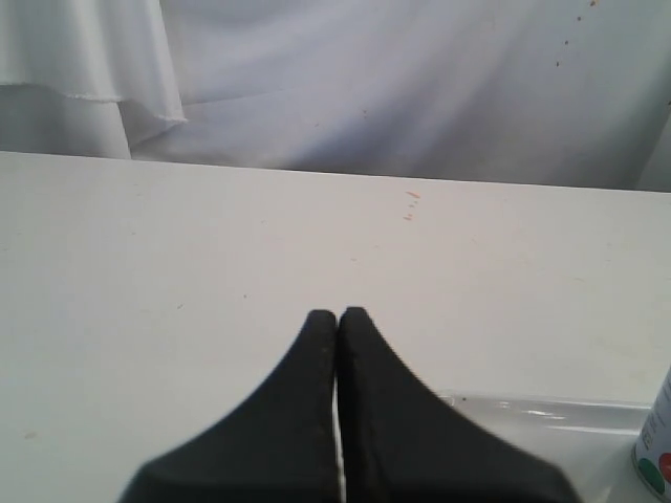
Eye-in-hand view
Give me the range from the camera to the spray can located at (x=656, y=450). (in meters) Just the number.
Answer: 0.296
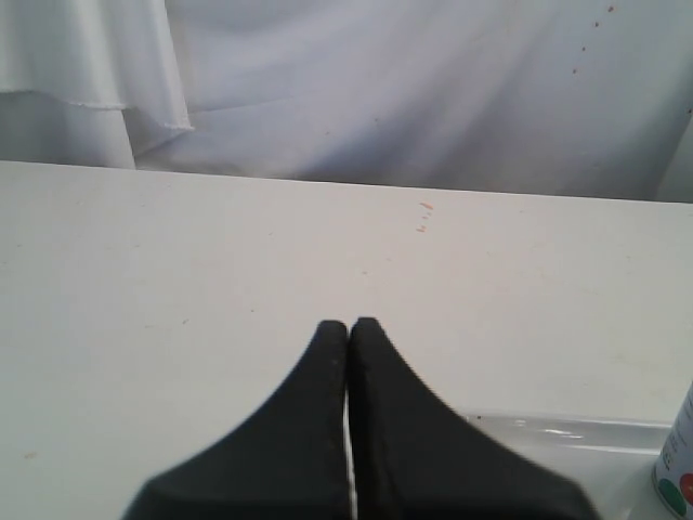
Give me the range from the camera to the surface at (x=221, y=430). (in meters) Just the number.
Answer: 0.346
